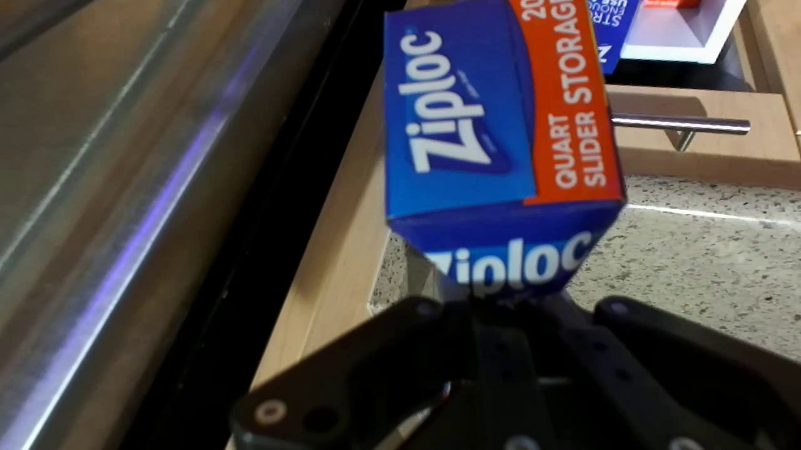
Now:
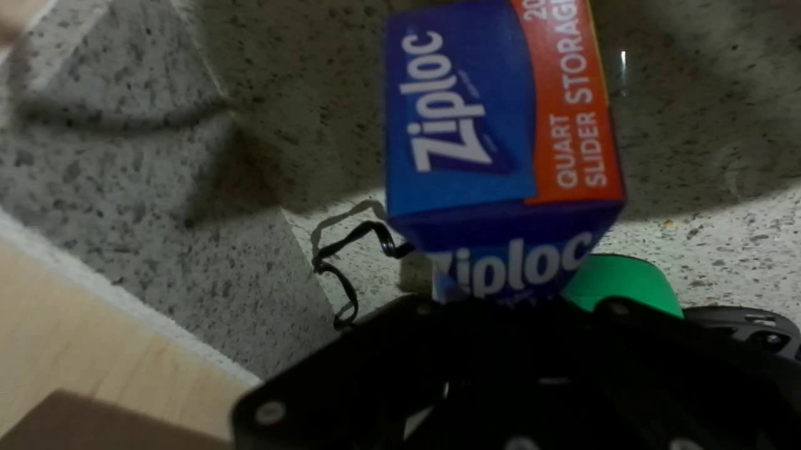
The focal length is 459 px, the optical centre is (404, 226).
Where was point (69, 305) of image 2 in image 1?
hidden
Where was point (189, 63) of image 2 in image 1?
hidden
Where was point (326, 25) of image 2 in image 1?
hidden
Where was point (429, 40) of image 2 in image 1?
moved
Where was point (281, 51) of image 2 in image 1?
hidden
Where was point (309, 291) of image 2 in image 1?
hidden
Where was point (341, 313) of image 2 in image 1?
hidden
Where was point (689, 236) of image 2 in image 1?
[700, 315]
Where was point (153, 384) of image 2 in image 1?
hidden
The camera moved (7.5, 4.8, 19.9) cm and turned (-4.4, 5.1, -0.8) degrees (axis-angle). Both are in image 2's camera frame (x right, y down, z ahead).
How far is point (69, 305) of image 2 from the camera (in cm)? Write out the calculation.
Match in image 1: hidden, so can't triangulate
Depth by eye: about 17.7 cm
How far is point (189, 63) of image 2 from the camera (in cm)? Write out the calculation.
Match in image 1: hidden, so can't triangulate
Depth by eye: about 19.5 cm
